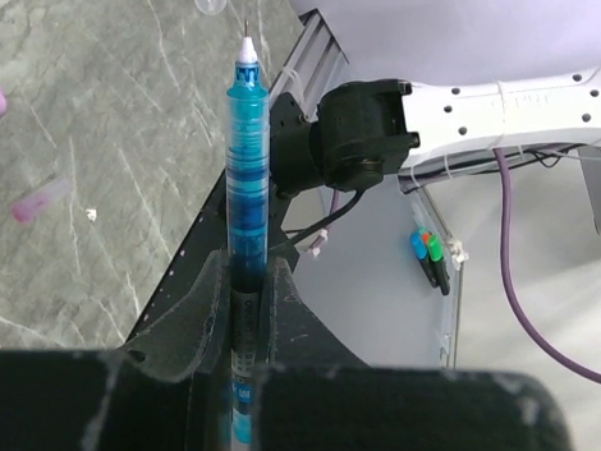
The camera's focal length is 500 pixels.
Measured from the camera, the blue pen at (249, 153) is 11 cm away.
The range from the camera to point (45, 159) is 31 cm.
Measured from the camera, point (526, 137) is 42 cm away.
The camera sees point (249, 133) at a depth of 11 cm.
